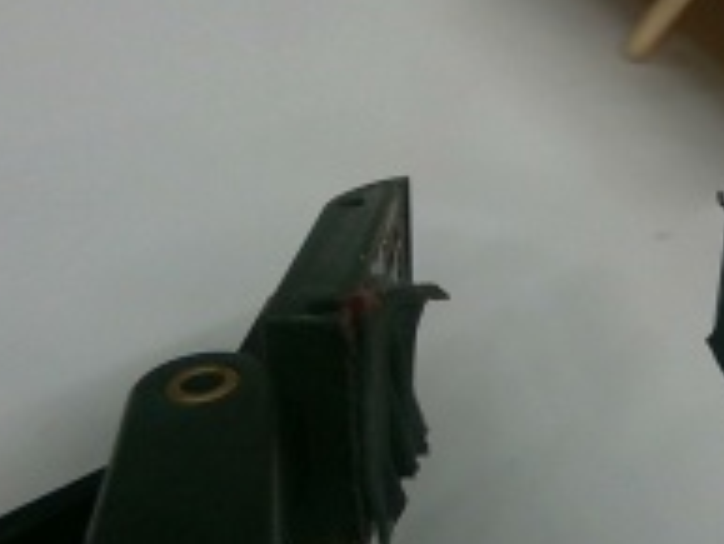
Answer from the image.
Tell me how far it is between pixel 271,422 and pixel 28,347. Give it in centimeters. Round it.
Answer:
10 centimeters.
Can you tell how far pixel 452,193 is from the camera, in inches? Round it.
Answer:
7 inches.
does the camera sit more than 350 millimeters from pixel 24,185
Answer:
Nope.
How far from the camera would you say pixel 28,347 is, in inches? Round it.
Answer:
6 inches.
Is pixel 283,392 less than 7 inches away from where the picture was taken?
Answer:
Yep.
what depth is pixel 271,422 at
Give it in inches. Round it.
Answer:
3 inches.
